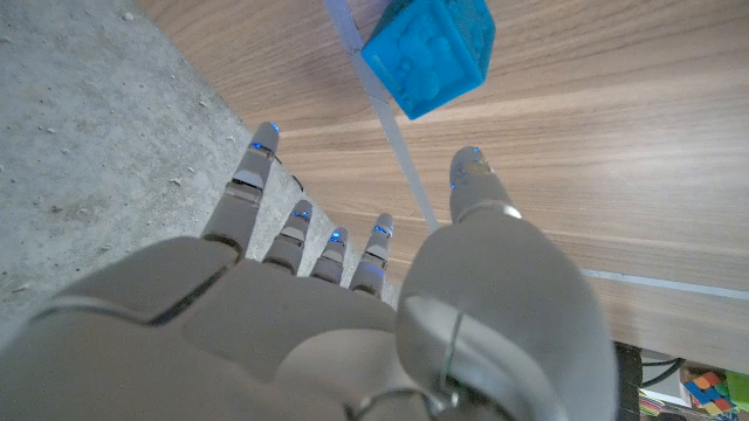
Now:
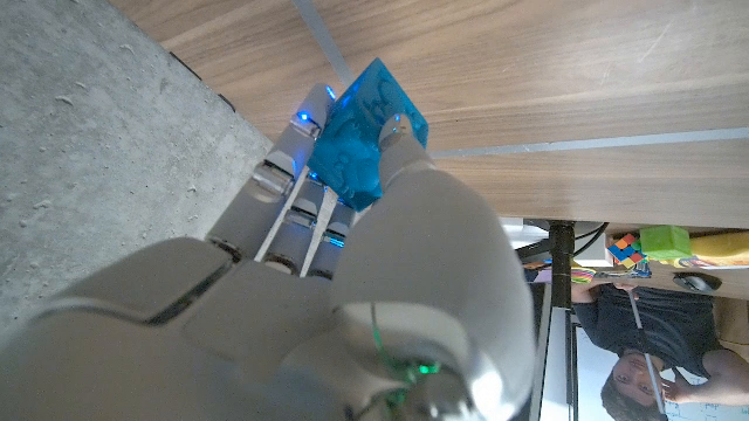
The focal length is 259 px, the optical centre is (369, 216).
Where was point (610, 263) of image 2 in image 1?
[687, 403]
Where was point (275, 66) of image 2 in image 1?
[351, 166]
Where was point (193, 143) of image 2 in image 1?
[263, 217]
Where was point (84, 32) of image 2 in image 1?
[204, 128]
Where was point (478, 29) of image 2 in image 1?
[558, 175]
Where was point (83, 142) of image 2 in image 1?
[180, 216]
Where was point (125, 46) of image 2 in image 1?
[230, 137]
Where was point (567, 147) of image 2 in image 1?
[642, 282]
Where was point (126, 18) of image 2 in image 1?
[237, 116]
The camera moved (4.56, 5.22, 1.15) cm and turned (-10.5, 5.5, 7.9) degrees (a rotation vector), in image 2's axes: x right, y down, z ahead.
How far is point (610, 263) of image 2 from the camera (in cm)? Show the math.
In image 1: (687, 403)
Lens distortion: small, but non-square pixels can throw off triangulation
Depth by eye ≈ 63.5 cm
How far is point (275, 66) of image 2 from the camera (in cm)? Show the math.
In image 1: (351, 166)
Lens distortion: small, but non-square pixels can throw off triangulation
Depth by eye ≈ 31.9 cm
